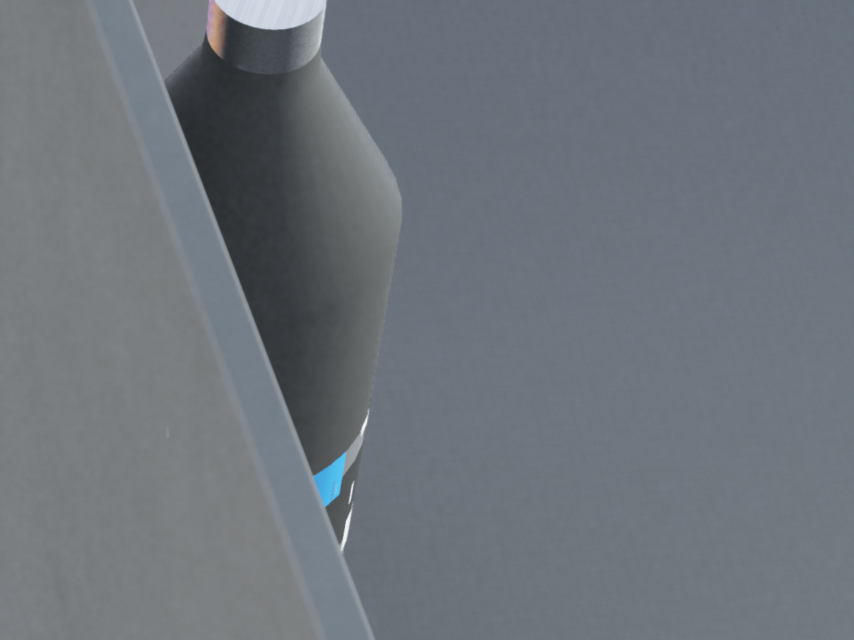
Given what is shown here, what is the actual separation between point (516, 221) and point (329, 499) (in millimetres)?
1220

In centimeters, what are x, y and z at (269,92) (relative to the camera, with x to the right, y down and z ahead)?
(-4.1, -5.9, 77.4)

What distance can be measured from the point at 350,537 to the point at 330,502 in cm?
101.0

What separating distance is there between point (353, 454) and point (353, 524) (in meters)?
1.02

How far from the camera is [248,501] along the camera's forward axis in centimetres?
45.0

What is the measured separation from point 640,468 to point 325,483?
1.10 m

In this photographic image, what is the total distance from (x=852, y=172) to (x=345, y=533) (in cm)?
130.4

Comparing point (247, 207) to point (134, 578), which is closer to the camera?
point (134, 578)

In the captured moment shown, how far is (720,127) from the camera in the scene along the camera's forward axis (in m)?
2.18

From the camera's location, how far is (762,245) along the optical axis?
6.914 ft

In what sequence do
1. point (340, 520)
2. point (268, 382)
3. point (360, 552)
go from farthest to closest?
point (360, 552) > point (340, 520) > point (268, 382)

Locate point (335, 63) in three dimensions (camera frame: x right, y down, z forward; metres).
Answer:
(-0.067, -0.187, 2.176)

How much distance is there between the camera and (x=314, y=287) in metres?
0.80

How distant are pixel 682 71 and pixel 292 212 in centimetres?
145.4

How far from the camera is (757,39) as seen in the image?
7.385 ft

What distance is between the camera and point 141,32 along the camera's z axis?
50.0cm

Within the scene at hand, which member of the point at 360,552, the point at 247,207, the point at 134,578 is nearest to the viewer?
the point at 134,578

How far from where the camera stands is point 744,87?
221.4 cm

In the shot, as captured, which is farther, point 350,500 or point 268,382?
point 350,500

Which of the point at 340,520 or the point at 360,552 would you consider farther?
the point at 360,552

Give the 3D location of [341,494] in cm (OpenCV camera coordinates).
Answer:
(-2.5, 5.2, 88.9)

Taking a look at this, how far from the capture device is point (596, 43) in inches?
87.62

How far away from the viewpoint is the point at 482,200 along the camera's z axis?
2.10 m
